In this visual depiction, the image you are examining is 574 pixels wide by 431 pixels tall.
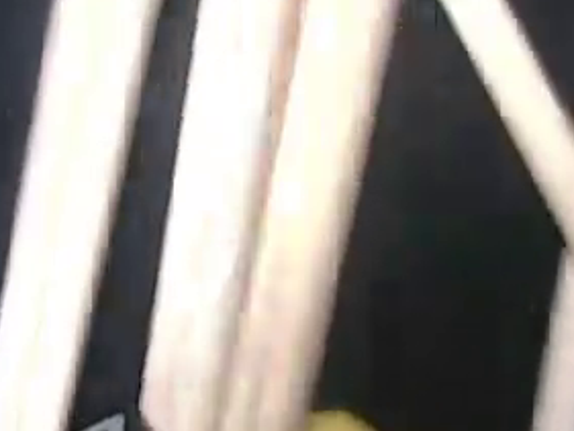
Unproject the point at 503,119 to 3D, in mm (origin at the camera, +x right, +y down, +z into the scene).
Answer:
(21, -9, 96)

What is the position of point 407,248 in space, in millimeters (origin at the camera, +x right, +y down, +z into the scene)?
(12, 3, 99)

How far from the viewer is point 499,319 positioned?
0.100 meters

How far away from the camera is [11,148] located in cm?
9.7

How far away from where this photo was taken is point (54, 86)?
9.6 cm

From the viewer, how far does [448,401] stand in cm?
10.1

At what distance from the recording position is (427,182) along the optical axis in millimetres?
97

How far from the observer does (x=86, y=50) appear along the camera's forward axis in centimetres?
9.6

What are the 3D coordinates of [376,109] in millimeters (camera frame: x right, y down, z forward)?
(9, -11, 96)

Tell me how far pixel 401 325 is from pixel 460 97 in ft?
0.079

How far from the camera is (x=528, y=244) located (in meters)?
0.098

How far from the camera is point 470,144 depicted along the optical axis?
9.7 centimetres

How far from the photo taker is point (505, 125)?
0.315 ft
